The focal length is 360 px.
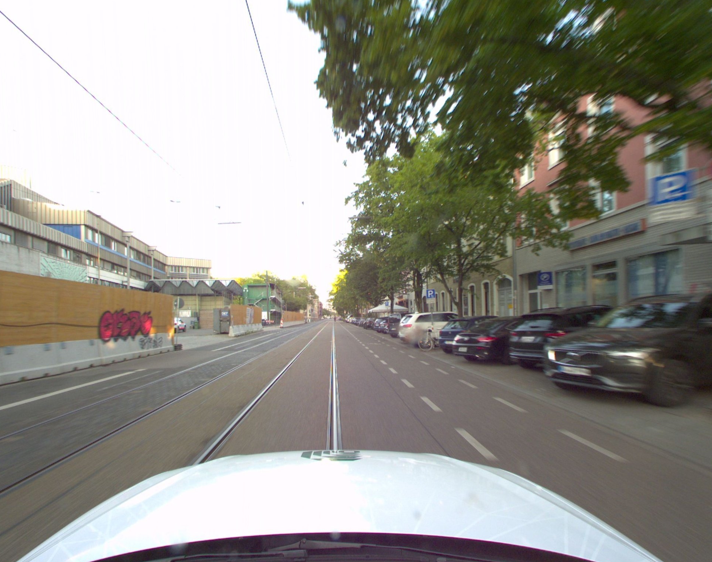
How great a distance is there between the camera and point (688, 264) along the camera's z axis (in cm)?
1165

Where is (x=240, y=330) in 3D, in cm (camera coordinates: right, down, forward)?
(-1160, 486, 3465)

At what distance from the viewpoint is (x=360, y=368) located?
10411mm

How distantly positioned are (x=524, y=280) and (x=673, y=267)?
884cm

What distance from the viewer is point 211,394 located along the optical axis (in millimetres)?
6922

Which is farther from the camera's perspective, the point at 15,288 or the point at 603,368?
the point at 15,288

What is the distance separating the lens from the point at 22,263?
32.5 m

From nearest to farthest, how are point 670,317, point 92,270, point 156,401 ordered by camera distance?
point 156,401 → point 670,317 → point 92,270

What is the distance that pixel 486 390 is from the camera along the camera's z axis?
748cm

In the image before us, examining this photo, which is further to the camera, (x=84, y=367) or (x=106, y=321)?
(x=106, y=321)

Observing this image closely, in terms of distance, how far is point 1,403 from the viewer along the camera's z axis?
633 centimetres

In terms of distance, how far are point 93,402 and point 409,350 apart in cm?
1294

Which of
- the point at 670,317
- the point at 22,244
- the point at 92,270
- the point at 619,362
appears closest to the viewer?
the point at 619,362

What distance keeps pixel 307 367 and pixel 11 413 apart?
6.82 m

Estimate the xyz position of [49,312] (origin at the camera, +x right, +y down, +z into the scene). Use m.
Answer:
(-9.55, 0.96, 10.35)

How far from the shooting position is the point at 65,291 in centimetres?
1102

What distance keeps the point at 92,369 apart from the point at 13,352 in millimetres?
3039

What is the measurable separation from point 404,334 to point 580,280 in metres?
7.82

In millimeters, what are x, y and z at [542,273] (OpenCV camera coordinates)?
(8879, -256, 18293)

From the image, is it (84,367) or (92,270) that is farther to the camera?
(92,270)

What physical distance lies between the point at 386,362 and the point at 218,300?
67524mm

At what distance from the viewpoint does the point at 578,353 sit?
6422mm

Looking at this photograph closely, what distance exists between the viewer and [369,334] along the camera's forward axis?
108ft
